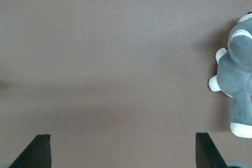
Operator: How far should I advance the hand so its fingertips are level with the grey-and-white husky plush at pixel (249,65)? Measure in cm. A rough figure will do.
Robot: 35 cm
Operator: The grey-and-white husky plush at pixel (249,65), left or right of the fingertips, and how much? Measure in cm. A rough figure will do.
Robot: 24 cm right
